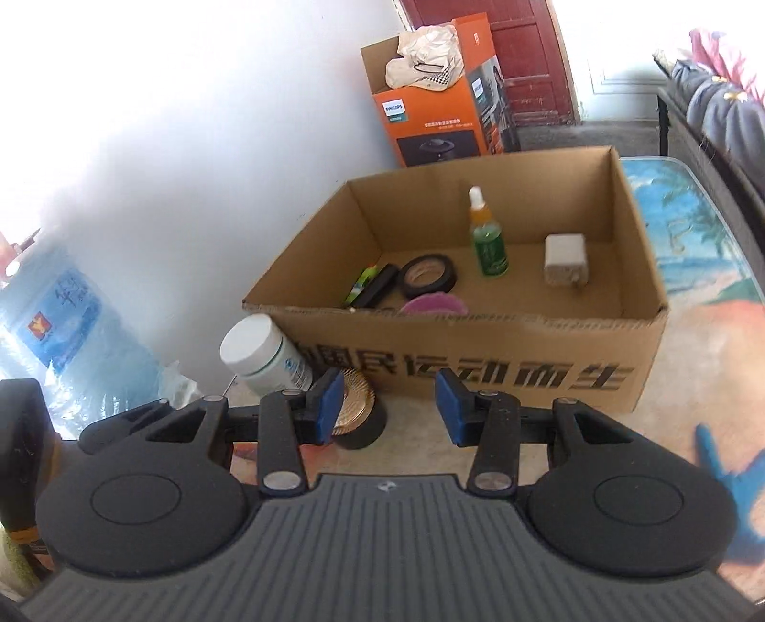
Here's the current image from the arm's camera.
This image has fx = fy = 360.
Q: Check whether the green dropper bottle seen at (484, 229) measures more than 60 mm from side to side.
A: No
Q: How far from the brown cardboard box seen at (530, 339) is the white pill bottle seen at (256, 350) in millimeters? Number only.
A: 185
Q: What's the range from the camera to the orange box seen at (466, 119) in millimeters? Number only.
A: 1203
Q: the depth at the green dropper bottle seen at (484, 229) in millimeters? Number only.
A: 335
